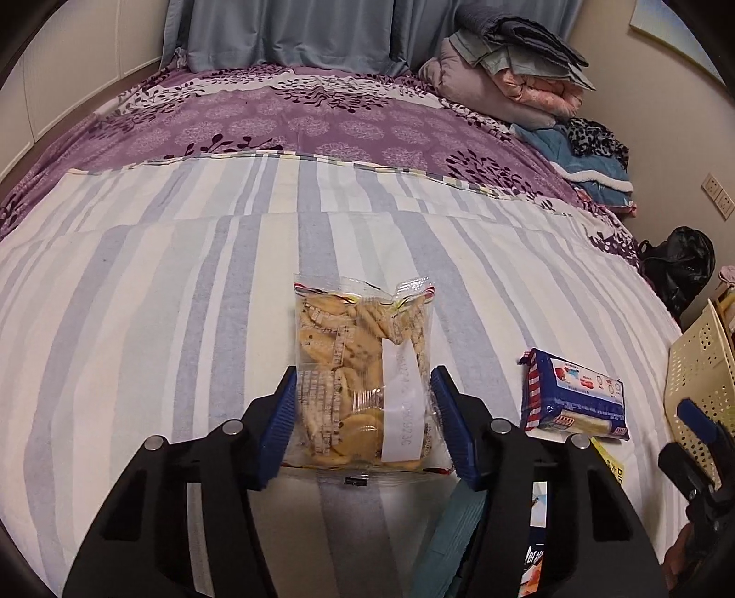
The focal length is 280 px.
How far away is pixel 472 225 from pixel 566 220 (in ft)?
1.45

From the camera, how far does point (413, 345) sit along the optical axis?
118 mm

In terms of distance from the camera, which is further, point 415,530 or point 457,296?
point 457,296

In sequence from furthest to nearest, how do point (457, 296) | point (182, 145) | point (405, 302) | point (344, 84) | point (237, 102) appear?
point (344, 84) → point (237, 102) → point (182, 145) → point (457, 296) → point (405, 302)

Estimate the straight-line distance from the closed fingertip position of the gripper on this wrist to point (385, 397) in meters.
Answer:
0.03

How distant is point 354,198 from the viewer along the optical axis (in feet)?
1.08

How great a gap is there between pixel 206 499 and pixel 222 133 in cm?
56.5

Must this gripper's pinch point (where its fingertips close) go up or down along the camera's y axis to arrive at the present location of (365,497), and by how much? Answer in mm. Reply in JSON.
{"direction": "down", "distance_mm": 52}

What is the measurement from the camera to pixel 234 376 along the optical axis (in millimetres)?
130

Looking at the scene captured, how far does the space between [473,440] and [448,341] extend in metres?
0.10

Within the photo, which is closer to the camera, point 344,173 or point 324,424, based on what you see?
point 324,424

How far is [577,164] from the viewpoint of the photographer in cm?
75.4

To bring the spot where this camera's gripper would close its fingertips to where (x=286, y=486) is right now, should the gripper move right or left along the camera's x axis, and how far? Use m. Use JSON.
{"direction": "left", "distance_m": 0.033}

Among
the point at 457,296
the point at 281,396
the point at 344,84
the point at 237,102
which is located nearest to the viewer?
the point at 281,396

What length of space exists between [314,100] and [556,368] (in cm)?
74.3

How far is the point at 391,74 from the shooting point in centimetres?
90.6

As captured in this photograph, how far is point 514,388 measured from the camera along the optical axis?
0.501 feet

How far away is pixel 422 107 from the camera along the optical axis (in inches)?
28.92

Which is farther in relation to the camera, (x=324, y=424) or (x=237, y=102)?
(x=237, y=102)

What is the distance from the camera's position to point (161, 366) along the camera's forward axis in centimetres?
12.1

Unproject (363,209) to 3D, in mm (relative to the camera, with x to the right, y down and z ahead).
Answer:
(-1, -104, 310)

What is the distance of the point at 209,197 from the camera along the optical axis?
11.26 inches

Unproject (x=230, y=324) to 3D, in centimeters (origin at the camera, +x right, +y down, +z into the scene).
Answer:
(-7.6, 1.3, 14.8)

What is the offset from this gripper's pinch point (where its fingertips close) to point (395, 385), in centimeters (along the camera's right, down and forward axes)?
(1.2, -0.3, -2.7)

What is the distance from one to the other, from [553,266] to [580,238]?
37.8cm

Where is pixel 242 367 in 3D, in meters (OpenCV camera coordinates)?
(-0.063, 0.034, 0.134)

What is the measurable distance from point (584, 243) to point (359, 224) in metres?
0.56
